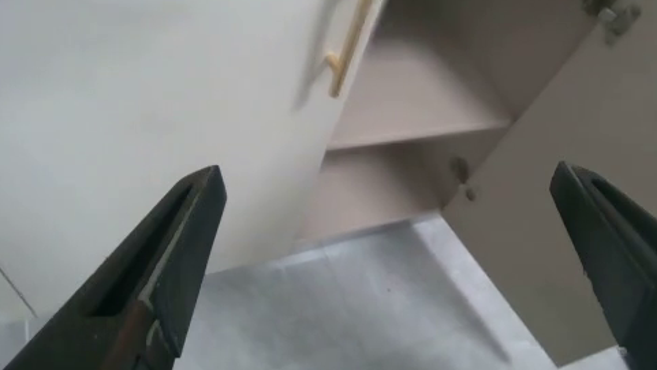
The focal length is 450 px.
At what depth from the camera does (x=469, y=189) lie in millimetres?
907

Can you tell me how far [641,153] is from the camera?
584 millimetres

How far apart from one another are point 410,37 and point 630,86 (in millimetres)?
367

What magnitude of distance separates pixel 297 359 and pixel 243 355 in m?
0.099

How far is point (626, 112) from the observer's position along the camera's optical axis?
586mm

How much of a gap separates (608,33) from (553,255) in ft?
1.264

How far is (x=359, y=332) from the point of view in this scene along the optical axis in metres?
0.896

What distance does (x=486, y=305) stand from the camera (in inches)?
40.18

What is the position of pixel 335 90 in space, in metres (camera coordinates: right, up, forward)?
(0.008, 0.096, 0.461)

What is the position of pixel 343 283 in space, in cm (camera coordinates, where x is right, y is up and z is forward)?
(3.4, -21.1, 94.9)

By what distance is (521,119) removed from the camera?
2.463 ft

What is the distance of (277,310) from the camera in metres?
0.872

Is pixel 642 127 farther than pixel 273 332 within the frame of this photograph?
No

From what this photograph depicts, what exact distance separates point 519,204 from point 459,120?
0.219 meters

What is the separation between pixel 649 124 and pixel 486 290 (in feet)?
1.946

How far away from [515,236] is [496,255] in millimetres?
71

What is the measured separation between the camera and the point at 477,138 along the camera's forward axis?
0.853 meters

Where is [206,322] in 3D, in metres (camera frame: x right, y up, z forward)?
(-0.221, -0.253, 0.822)

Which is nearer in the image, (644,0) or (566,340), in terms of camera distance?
(644,0)

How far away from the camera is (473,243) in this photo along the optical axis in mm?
932
